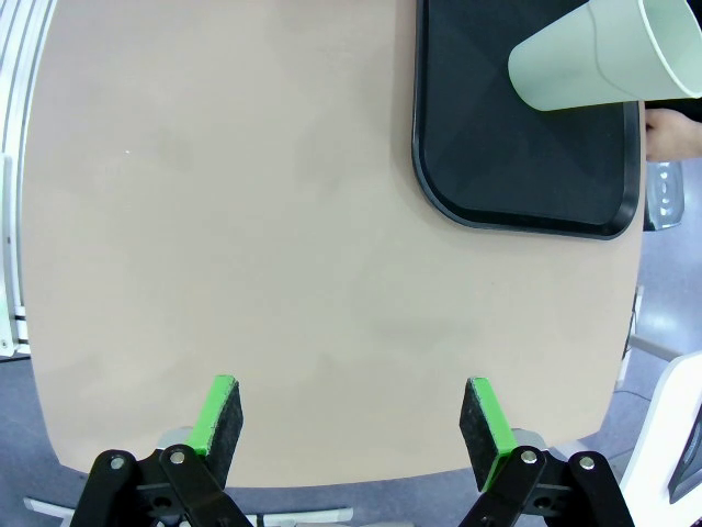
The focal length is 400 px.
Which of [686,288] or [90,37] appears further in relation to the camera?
[686,288]

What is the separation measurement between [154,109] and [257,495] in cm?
138.0

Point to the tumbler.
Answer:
(598, 60)

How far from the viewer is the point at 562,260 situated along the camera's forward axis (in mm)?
346

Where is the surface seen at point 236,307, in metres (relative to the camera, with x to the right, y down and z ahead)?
(-0.088, 0.027, 0.290)

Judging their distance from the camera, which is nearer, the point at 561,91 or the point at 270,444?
the point at 561,91

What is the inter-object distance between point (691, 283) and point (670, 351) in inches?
28.88

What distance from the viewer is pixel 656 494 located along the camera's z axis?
511 millimetres

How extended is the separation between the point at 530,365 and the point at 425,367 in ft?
0.380

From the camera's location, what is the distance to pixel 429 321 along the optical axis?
325mm

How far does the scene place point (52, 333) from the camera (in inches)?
10.20

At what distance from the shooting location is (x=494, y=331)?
341 millimetres

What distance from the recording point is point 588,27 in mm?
190

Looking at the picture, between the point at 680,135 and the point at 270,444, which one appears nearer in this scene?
the point at 270,444

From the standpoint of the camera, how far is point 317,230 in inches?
11.55

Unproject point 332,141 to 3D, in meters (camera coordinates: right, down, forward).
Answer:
(-0.015, -0.098, 0.285)

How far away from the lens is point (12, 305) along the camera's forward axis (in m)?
0.344

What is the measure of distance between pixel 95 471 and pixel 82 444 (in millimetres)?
293
